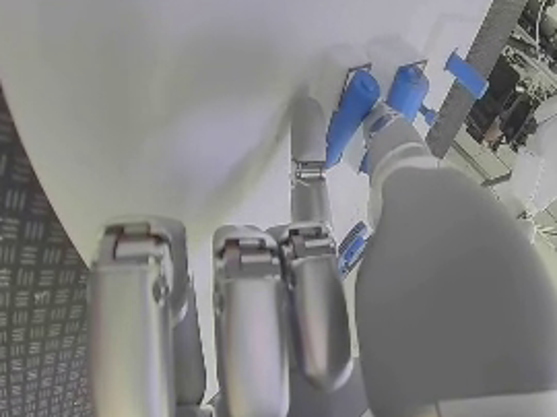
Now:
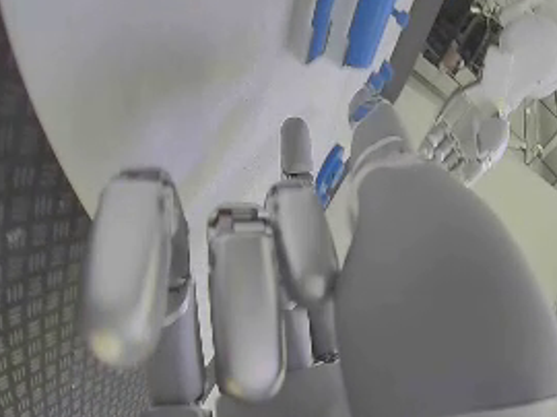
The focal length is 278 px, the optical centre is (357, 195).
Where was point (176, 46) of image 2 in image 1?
[188, 166]
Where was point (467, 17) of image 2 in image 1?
[511, 95]
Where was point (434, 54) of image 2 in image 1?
[476, 128]
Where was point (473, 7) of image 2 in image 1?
[518, 86]
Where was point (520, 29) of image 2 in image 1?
[554, 131]
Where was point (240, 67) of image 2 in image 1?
[252, 176]
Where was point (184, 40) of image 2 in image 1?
[196, 161]
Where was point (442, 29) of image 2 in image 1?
[486, 104]
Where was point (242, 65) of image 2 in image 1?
[254, 174]
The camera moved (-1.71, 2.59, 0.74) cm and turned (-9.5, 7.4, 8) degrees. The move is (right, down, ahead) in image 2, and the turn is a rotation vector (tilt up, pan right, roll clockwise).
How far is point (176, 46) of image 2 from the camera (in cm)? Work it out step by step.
Match in image 1: (188, 166)
Lens distortion: too large to triangulate
Estimated depth ~ 7.5 cm
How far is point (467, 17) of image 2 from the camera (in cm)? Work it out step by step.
Match in image 1: (511, 95)
Lens distortion: too large to triangulate
Estimated depth ~ 165.3 cm
